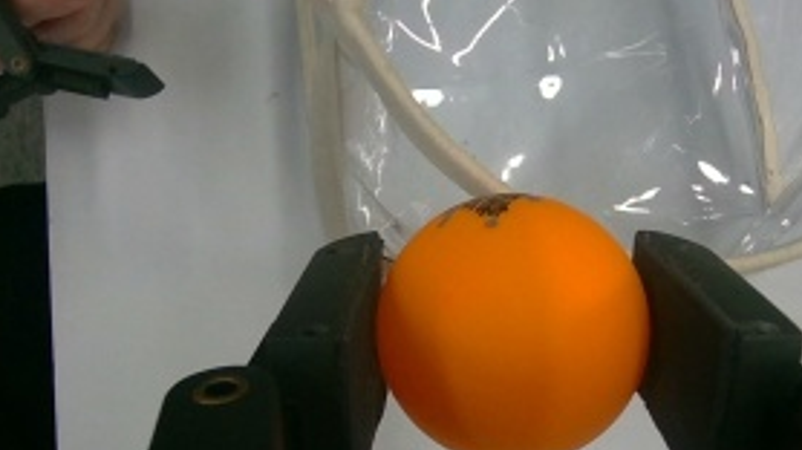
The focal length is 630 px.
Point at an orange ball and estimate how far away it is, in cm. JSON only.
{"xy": [512, 330], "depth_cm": 8.7}
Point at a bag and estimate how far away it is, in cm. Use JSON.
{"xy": [662, 82], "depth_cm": 34.5}
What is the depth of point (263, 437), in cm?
6.5
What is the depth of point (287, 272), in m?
0.34
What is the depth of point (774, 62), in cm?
34.0
